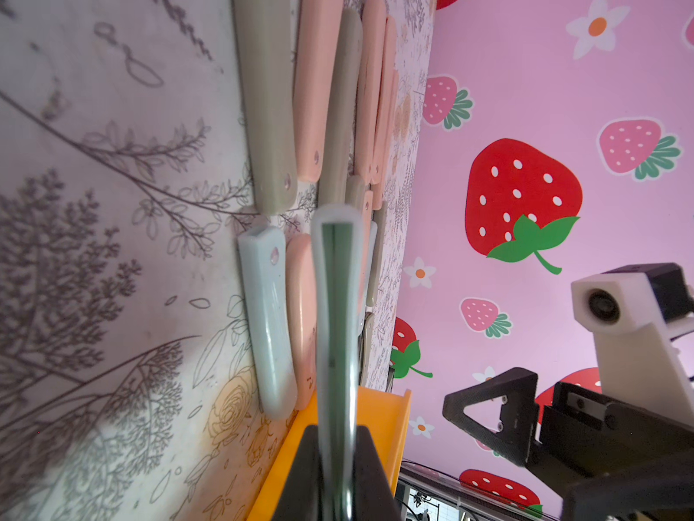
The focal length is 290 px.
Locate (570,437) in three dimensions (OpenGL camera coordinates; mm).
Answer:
(156, -115, -200)

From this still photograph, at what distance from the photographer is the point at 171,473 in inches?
3.72

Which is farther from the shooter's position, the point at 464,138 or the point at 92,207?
the point at 464,138

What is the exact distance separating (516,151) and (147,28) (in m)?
0.51

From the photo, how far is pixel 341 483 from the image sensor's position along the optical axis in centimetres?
7.0

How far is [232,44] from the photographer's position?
91mm

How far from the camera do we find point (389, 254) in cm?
38.3

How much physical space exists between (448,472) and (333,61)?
2.831 feet

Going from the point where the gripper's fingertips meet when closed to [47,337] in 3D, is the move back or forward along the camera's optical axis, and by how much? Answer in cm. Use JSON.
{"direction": "back", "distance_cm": 3.5}

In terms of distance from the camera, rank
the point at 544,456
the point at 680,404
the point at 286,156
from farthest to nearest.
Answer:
the point at 544,456 → the point at 680,404 → the point at 286,156

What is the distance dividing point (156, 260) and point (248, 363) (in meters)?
0.06

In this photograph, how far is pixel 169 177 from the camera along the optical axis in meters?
0.08

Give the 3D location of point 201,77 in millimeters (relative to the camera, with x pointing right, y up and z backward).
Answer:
(-41, 48, -83)

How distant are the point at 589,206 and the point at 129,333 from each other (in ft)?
1.86

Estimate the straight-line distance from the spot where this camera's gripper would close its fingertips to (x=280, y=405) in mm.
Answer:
59

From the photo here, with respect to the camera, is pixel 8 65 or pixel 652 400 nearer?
pixel 8 65

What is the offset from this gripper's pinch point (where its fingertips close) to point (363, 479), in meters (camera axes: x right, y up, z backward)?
(0.005, 0.004, 0.024)

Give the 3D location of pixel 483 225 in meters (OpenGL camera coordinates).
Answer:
(0.235, 0.056, -0.505)

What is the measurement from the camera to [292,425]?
178 millimetres

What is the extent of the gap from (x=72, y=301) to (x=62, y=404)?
2.2cm

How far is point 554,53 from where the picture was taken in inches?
16.05

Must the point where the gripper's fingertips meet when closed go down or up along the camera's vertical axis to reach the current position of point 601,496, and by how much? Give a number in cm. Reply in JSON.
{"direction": "down", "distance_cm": 3.8}

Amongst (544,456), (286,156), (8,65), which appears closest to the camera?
(8,65)

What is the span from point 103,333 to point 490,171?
0.52 m

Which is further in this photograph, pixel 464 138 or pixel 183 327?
pixel 464 138

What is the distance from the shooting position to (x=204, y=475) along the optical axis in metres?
0.11

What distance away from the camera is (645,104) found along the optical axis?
39.0cm
